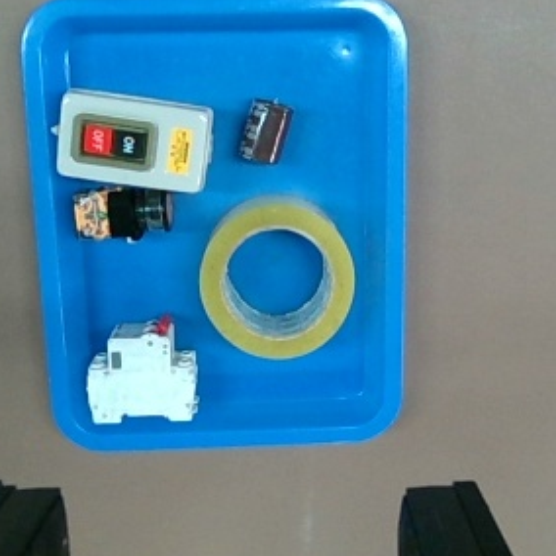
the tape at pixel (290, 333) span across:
11 cm
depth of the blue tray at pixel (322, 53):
55 cm
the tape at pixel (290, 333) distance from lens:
55 cm
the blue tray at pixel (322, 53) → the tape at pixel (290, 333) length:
20 cm
